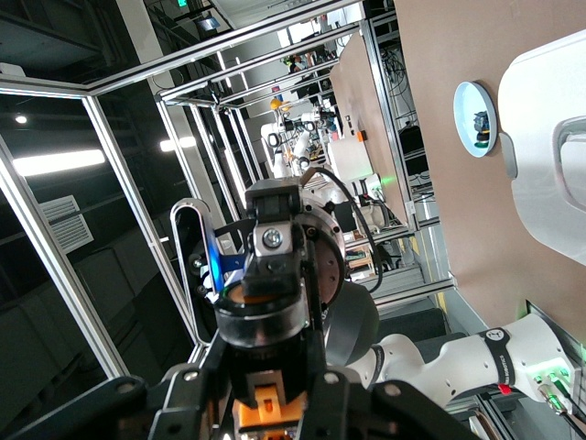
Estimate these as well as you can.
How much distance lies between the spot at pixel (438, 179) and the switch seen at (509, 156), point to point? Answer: It's about 88.6 cm.
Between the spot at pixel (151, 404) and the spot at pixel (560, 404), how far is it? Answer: 97.8 cm
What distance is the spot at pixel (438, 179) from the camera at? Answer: The camera is 131.2 cm from the spot at pixel (438, 179).
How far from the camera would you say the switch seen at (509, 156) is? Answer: About 46.4 cm.
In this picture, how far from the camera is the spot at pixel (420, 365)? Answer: I'd say 81.0 cm.
